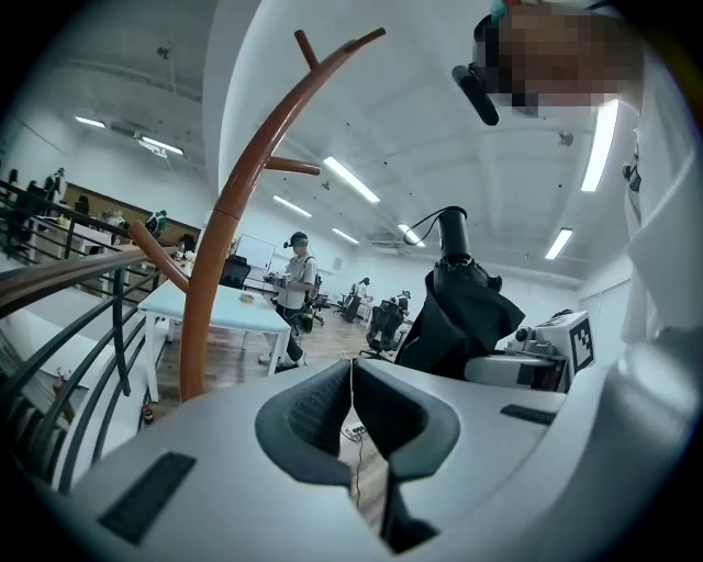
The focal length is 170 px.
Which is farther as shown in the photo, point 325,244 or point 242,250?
point 325,244

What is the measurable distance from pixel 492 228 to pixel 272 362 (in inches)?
220.87

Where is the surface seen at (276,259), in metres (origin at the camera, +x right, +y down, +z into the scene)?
(-2.558, -0.606, 5.417)

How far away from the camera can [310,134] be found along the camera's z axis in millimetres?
2557

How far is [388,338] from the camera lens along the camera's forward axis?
3.077m

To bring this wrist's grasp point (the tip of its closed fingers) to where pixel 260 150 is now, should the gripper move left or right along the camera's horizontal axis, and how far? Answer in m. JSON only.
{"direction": "left", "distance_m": 0.109}

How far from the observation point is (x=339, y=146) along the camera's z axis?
2768mm

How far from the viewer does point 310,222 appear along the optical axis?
590.6 centimetres

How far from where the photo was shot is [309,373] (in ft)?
0.277

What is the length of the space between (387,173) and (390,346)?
3647 millimetres

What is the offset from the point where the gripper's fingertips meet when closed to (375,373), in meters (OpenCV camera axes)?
(0.006, 0.001, -0.025)

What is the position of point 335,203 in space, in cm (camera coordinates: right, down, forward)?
(-50.3, -246.1, 525.9)

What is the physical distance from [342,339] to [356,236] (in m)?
4.093

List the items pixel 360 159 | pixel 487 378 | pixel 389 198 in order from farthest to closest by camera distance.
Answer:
1. pixel 389 198
2. pixel 360 159
3. pixel 487 378

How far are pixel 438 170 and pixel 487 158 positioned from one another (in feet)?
3.065

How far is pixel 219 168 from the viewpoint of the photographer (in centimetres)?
175.2

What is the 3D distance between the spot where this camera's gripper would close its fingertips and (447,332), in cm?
8.3

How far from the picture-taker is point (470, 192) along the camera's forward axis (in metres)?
2.839

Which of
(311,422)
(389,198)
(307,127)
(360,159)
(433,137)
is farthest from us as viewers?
(389,198)

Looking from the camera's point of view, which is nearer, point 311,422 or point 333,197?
point 311,422

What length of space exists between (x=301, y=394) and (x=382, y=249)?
20.803 feet

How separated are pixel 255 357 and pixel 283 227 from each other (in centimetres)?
466.5

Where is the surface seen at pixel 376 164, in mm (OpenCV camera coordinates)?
(532, -2361, 3051)

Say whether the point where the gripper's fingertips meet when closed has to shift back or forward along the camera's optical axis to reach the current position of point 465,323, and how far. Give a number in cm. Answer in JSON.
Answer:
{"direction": "forward", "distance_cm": 2.3}

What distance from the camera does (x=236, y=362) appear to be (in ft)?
5.491

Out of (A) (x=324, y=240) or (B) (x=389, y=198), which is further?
(A) (x=324, y=240)

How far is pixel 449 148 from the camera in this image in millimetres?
2059
